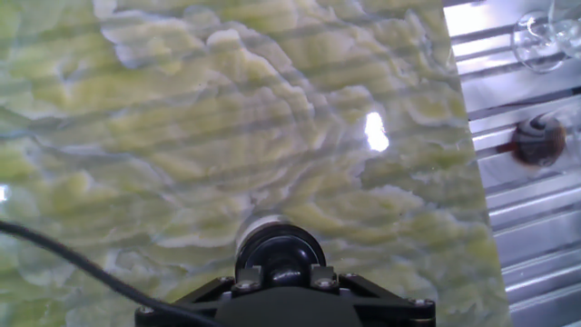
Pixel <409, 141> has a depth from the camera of 0.41 meters.
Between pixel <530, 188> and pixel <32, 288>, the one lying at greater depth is pixel <530, 188>.
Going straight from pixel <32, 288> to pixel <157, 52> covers 0.24 meters.
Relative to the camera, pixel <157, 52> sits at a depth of 0.38 meters.
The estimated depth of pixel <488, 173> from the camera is 0.43 meters.
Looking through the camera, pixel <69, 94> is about 0.37 meters away.
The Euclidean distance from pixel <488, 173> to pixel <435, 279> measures 0.12 meters.
